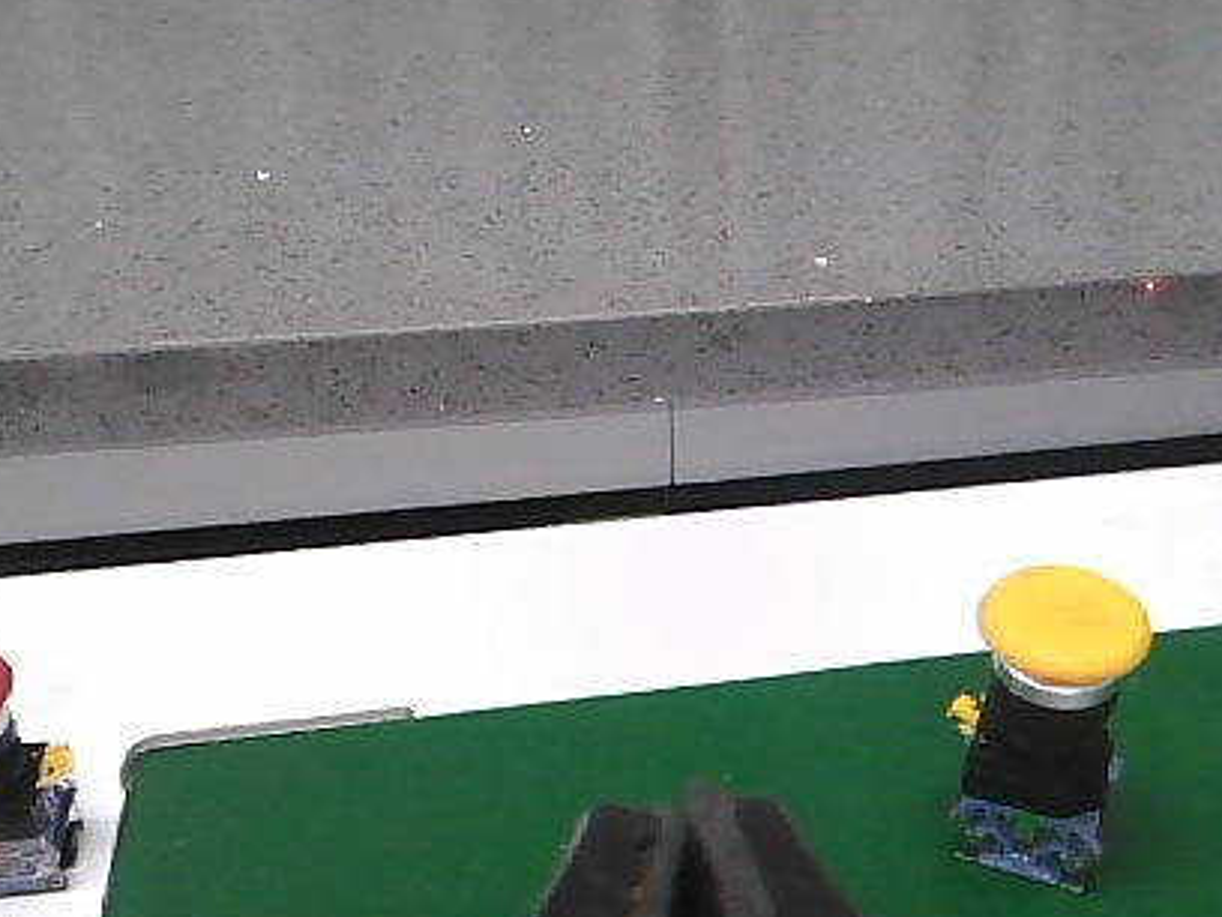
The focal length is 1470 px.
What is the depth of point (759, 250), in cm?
59.1
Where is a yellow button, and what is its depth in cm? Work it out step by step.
Location: (1061, 624)
Edge pixels: (980, 626), (1148, 626)
Span in pixels = 1148 − 980 = 168 px
Physical span ≈ 3.8 cm
Depth = focal length × physical span ÷ span in pixels = 1470 × 3.8 ÷ 168 = 33.2 cm
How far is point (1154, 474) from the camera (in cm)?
62.6
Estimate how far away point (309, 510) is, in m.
0.595
